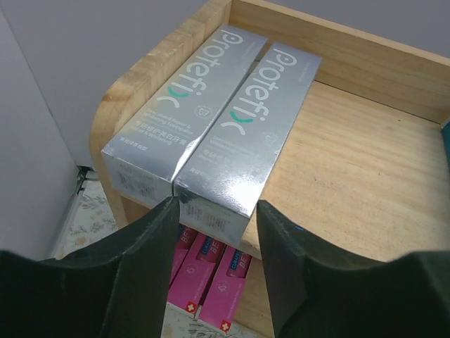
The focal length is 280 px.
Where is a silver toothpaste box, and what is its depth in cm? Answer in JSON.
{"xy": [219, 184], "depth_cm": 14.1}
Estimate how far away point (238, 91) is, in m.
0.19
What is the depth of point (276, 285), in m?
0.10
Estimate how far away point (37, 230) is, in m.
0.54
